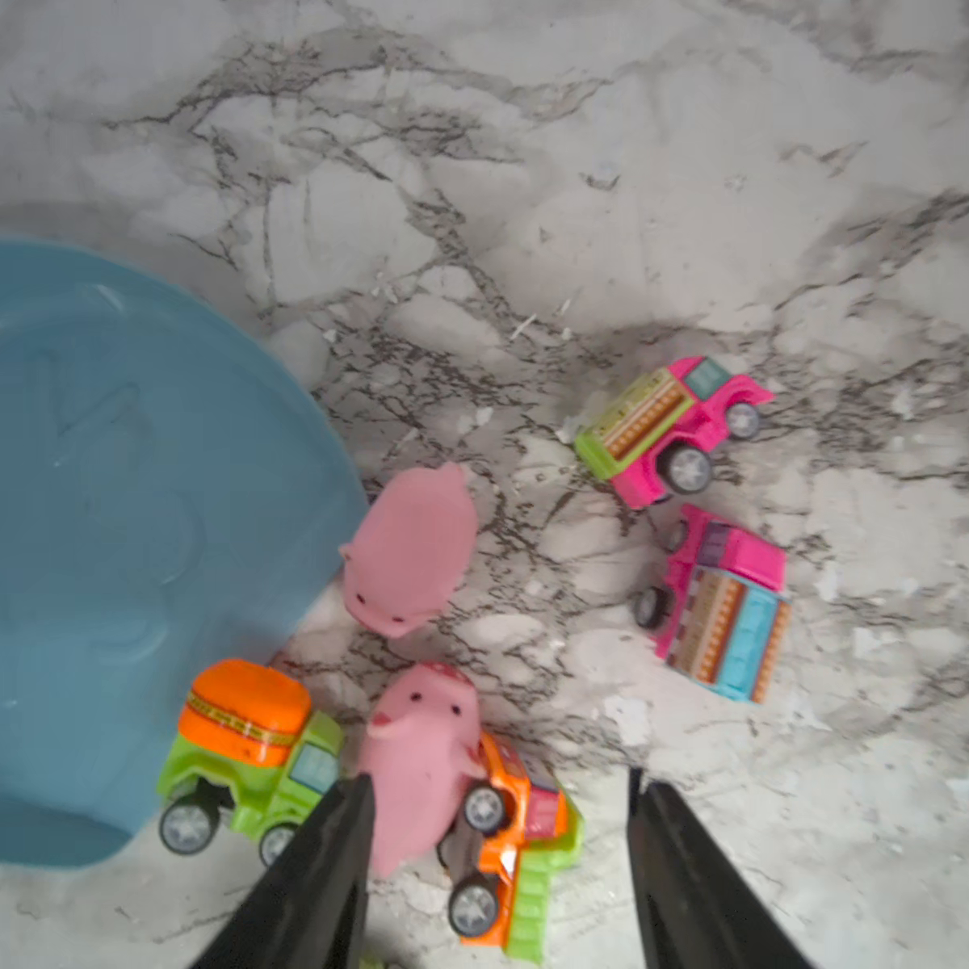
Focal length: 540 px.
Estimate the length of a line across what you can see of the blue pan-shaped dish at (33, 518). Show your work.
Real span ≈ 15.0 cm
Opposite edges: (20, 863), (45, 243)
Apparent span = √((45 − 20)² + (863 − 243)²) = 621 px
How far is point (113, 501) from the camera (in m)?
0.155
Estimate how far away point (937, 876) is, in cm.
18.7
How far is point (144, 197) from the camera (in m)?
0.163
